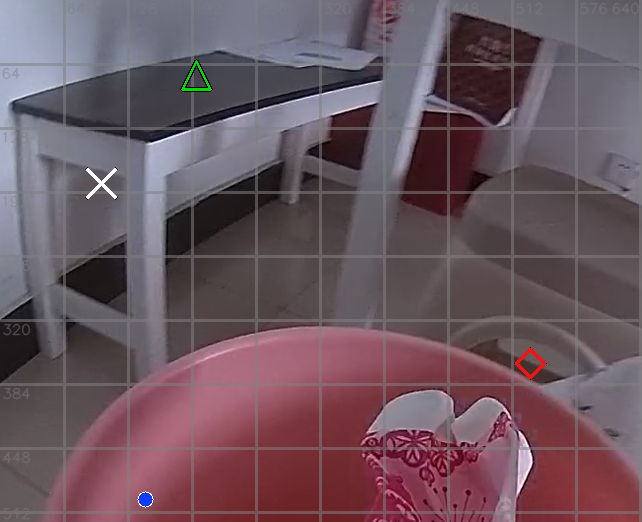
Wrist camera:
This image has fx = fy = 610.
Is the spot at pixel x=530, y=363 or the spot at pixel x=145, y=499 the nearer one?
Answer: spot at pixel x=145, y=499
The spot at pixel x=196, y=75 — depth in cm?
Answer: 102.5
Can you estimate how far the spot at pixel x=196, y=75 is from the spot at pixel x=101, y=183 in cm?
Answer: 26.0
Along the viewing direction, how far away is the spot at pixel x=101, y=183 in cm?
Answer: 109.4
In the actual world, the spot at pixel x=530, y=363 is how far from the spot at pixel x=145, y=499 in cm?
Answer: 43.8
